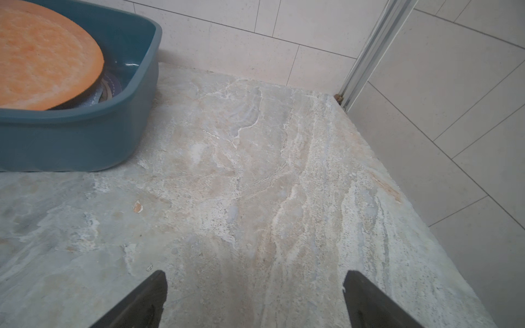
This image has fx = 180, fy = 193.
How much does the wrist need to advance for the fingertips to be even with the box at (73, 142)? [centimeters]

7.7 centimeters

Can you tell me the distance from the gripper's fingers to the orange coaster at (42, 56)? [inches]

10.6 inches

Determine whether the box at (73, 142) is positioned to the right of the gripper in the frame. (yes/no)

no

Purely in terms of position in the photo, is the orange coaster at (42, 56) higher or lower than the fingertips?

higher

